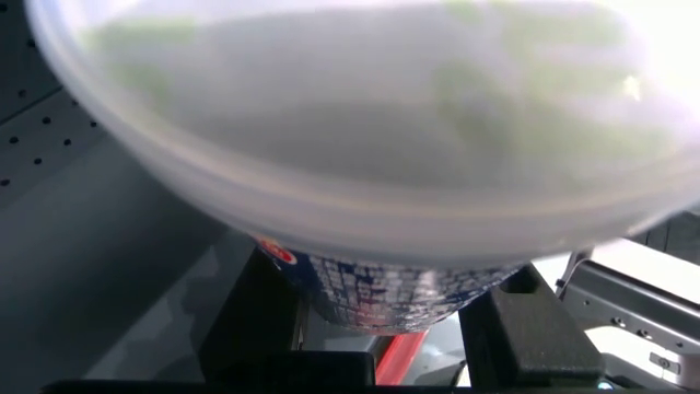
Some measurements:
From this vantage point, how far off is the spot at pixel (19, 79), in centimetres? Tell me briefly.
From the lens, the spot at pixel (19, 79) is about 22.3 centimetres away.

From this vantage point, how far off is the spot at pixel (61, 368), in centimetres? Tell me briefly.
From the lens, the spot at pixel (61, 368) is about 20.1 centimetres away.

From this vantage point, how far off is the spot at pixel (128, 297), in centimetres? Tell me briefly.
From the lens, the spot at pixel (128, 297) is about 22.6 centimetres away.

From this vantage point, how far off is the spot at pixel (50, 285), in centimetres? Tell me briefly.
From the lens, the spot at pixel (50, 285) is about 22.1 centimetres away.

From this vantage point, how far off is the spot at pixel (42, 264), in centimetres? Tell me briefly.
From the lens, the spot at pixel (42, 264) is about 22.7 centimetres away.

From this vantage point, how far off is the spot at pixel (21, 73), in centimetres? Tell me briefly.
From the lens, the spot at pixel (21, 73) is about 22.3 centimetres away.

